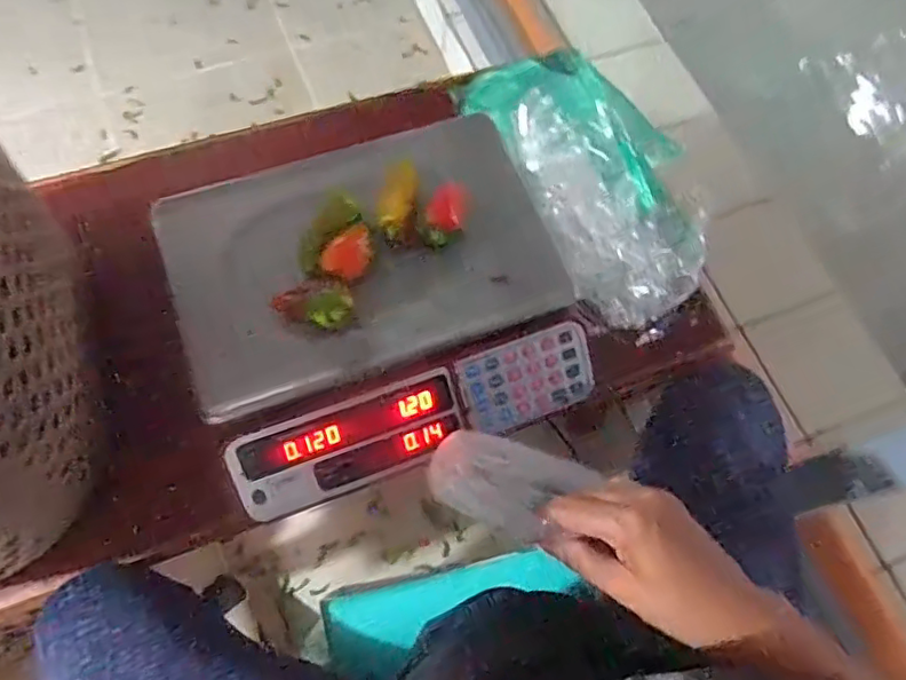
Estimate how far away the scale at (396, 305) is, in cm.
57.2
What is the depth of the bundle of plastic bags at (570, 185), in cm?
68.5
